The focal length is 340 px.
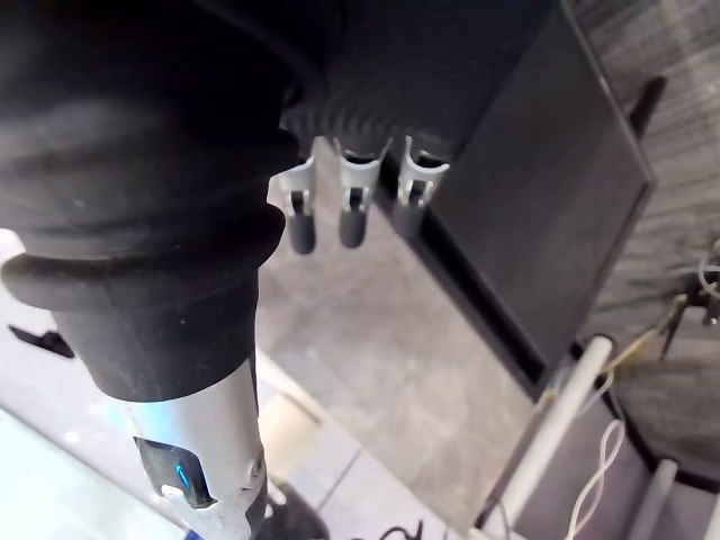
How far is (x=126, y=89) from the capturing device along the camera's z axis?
40mm

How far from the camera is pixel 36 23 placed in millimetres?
33

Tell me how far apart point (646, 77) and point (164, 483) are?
31.32 inches

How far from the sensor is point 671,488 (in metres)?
1.201

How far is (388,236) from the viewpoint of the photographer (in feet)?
1.005

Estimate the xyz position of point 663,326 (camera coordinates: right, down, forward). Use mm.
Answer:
(800, 119, 870)

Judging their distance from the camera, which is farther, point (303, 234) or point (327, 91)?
point (303, 234)

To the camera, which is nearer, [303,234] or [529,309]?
[303,234]

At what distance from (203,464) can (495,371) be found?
0.338m

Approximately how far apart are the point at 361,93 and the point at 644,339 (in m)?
1.185

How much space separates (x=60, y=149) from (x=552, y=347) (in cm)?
45.1

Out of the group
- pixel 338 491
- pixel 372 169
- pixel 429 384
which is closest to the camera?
pixel 372 169

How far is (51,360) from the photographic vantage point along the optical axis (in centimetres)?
57.6

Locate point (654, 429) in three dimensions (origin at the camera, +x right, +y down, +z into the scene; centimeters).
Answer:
(105.9, 52.1, 118.0)

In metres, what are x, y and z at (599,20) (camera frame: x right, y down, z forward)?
(0.392, -0.413, 0.533)

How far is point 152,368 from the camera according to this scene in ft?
0.198

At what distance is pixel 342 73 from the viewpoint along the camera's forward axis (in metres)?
0.070

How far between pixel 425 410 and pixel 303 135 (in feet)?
0.952

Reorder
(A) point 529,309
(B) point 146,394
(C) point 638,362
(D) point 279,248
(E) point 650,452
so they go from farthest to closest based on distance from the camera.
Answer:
(E) point 650,452, (C) point 638,362, (A) point 529,309, (D) point 279,248, (B) point 146,394

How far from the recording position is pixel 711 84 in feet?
1.639

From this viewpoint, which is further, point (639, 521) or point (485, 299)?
point (639, 521)

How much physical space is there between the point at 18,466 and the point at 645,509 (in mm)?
1786

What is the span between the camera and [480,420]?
0.344m
